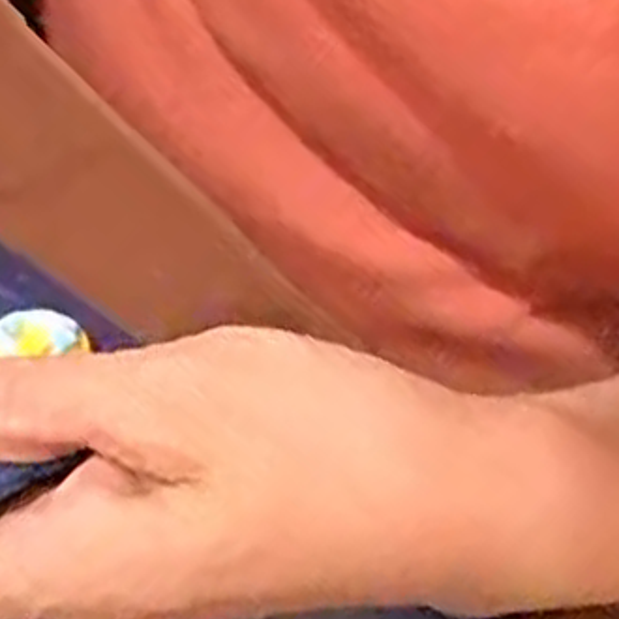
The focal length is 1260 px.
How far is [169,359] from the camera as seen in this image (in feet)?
0.734

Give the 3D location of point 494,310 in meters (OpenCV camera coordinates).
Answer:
(0.051, 0.001, 0.355)

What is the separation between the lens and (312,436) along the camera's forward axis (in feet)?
0.710

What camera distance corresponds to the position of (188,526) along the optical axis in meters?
0.213

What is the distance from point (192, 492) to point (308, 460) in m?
0.021

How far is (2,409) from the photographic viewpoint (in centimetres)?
22.7

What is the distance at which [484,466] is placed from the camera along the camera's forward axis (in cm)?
22.7

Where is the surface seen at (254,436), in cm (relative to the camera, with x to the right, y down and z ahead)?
(-0.9, 2.2, 21.4)

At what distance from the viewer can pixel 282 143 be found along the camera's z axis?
1.198ft

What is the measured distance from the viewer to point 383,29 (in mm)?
290

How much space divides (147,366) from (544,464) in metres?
0.075

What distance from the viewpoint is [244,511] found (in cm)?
21.4

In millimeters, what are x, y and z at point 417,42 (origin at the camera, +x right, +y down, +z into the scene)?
(24, -59, 286)

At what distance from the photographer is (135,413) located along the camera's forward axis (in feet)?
0.713
